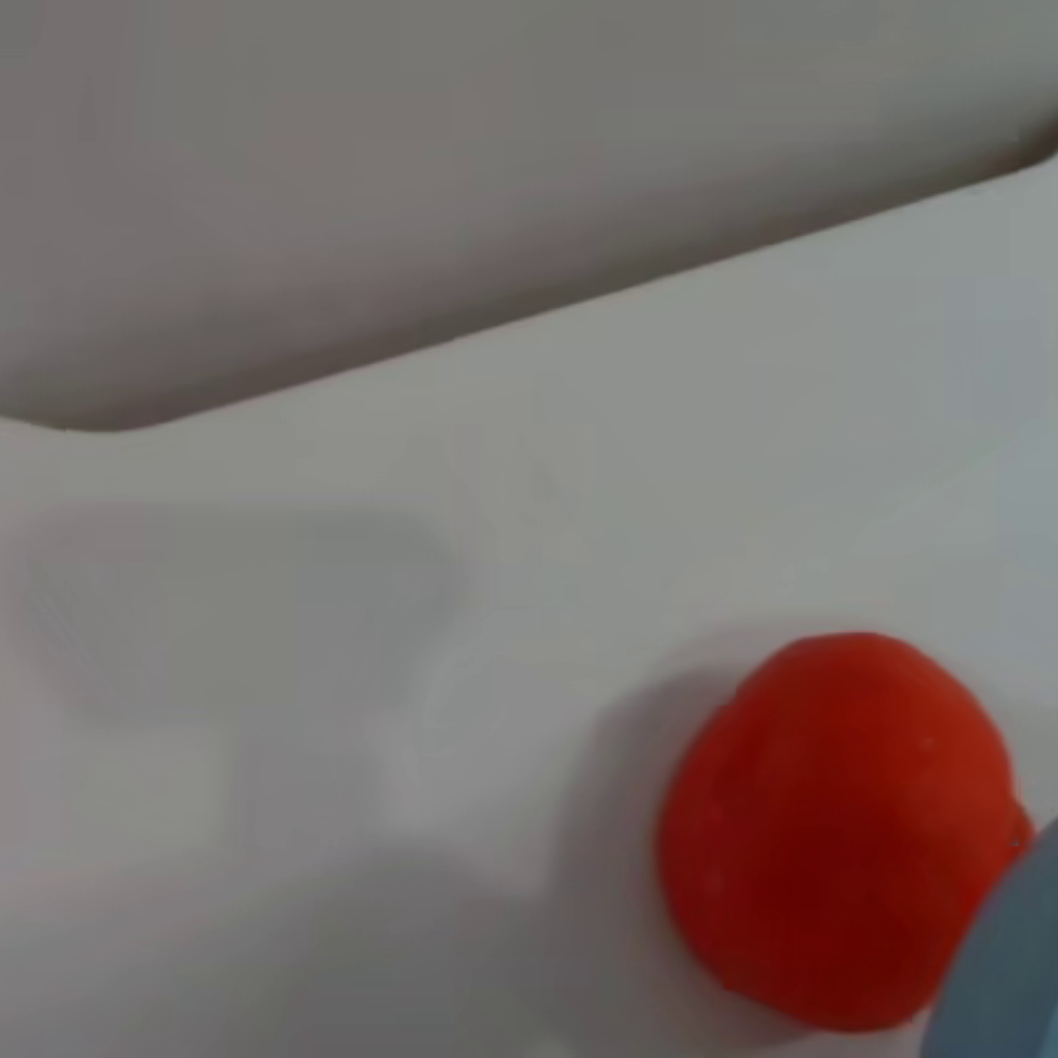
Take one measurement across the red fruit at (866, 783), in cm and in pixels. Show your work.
True span ~ 8.1 cm
Opposite edges: (737, 990), (938, 669)
Span in pixels = sqrt((938 - 737)**2 + (990 - 669)**2) = 379 px
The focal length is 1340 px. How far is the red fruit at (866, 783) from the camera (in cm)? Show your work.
Distance from the camera = focal length * true span / span in pixels = 1340 * 8.1 / 379 = 28.6 cm
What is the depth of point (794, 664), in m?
0.299
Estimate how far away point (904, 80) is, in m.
0.405
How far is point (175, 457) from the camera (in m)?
0.335
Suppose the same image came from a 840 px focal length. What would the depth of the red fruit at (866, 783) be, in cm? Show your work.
Distance from the camera = focal length * true span / span in pixels = 840 * 8.1 / 379 = 18.0 cm
